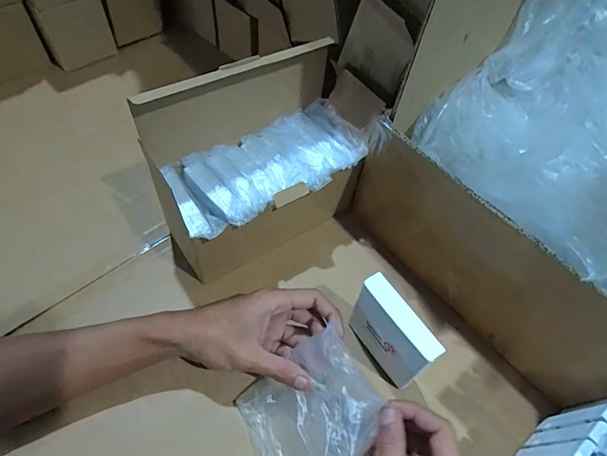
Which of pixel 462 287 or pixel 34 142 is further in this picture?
pixel 34 142

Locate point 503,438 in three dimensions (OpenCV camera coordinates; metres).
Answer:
(0.187, 0.196, 0.359)

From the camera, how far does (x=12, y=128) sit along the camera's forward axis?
514mm

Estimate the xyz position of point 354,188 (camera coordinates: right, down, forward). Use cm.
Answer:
(6.1, -4.7, 46.1)

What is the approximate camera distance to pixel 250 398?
349 mm

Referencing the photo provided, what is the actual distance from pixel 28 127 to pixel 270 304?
1.464 feet

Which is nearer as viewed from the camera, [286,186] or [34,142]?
[286,186]

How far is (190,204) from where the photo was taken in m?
0.367

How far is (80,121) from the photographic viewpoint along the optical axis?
523mm

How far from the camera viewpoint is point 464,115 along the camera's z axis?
0.367 meters

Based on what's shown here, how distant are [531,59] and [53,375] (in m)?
0.523

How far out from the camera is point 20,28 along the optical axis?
546mm

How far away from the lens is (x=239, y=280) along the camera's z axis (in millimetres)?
439

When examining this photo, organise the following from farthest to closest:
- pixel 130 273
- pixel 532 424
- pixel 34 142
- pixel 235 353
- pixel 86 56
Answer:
pixel 86 56 > pixel 34 142 > pixel 130 273 > pixel 532 424 > pixel 235 353

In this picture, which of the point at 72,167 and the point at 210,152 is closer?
the point at 210,152

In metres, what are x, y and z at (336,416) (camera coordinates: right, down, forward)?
(0.027, 0.157, 0.318)

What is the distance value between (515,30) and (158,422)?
0.501 metres

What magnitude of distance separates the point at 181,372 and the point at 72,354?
0.098 metres

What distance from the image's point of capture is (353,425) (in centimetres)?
32.1

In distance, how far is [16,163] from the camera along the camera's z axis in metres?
0.509

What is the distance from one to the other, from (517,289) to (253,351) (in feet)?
0.792

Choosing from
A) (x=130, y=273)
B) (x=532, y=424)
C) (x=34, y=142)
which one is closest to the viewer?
(x=532, y=424)

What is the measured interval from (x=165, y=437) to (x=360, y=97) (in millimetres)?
382
